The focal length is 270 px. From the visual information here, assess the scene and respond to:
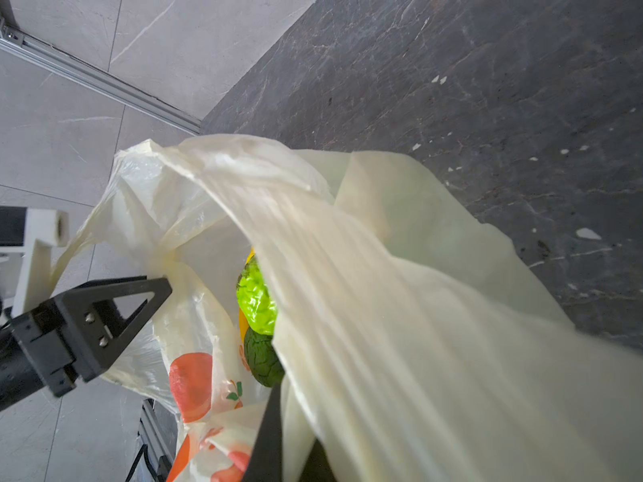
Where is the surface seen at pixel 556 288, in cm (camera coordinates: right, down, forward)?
(12.9, 2.5, 16.7)

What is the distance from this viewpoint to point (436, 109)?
23.6 cm

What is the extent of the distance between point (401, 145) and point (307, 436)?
0.24 m

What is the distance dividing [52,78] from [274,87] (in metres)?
0.56

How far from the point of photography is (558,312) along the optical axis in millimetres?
164

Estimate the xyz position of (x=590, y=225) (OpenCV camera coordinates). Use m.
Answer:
(0.142, -0.008, 0.163)

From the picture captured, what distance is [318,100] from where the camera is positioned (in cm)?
34.9

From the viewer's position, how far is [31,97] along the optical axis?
0.53 metres

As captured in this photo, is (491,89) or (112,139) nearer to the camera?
(491,89)

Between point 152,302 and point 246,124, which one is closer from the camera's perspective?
point 152,302

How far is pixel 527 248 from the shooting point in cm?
17.8

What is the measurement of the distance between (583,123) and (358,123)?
17.2 cm

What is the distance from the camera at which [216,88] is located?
0.62 metres

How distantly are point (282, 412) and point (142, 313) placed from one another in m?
0.22

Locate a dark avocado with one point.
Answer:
[261, 358]

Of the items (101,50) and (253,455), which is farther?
(101,50)

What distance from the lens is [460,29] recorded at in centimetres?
23.3

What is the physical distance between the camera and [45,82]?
0.54m
